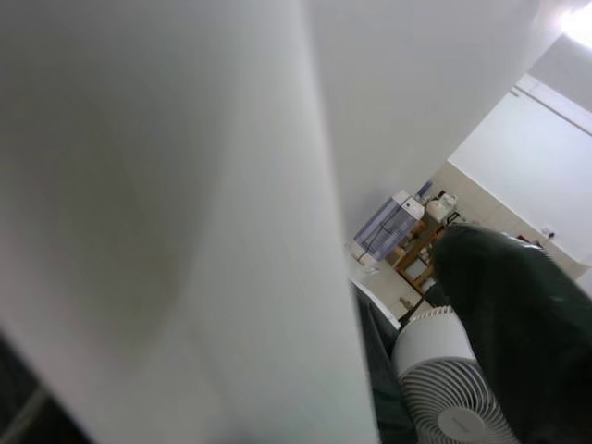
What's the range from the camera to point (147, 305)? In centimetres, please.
Approx. 6.0 cm
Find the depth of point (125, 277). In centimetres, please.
Approx. 6.2 cm
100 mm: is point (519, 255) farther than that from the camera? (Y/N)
N
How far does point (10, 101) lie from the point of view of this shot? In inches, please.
Approx. 3.2 in
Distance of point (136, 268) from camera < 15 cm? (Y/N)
Y
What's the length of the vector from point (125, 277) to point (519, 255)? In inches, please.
Approx. 2.8 in
